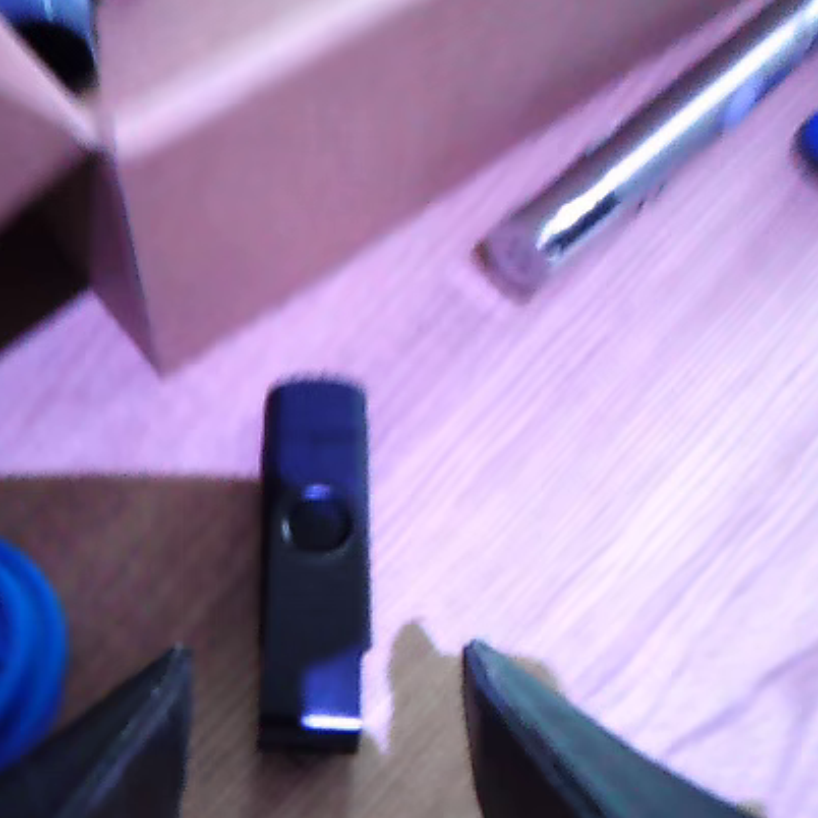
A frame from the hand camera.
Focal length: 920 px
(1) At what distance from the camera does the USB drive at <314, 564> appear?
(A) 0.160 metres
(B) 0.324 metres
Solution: (A) 0.160 metres
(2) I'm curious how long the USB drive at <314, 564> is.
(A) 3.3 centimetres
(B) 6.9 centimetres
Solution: (B) 6.9 centimetres
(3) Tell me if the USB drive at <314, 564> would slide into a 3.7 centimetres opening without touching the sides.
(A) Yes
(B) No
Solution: (A) Yes
